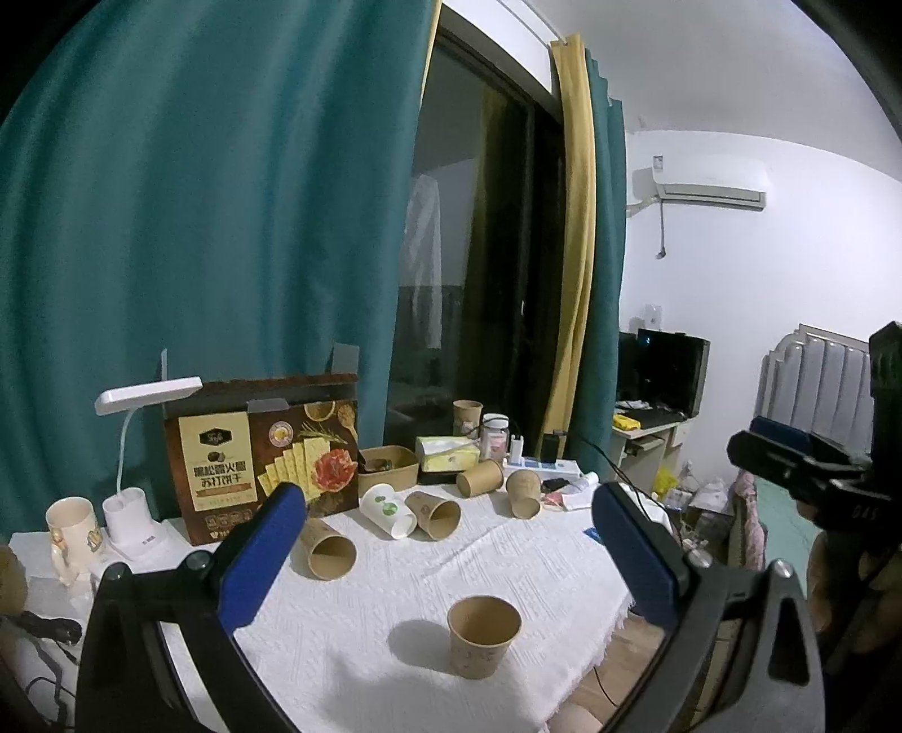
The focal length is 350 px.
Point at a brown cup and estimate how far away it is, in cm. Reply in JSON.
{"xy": [437, 515], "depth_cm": 57.1}
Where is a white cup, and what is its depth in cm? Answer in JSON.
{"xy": [383, 507], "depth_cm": 53.4}
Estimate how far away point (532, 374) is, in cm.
135.3
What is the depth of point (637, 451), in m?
1.324
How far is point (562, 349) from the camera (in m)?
1.176
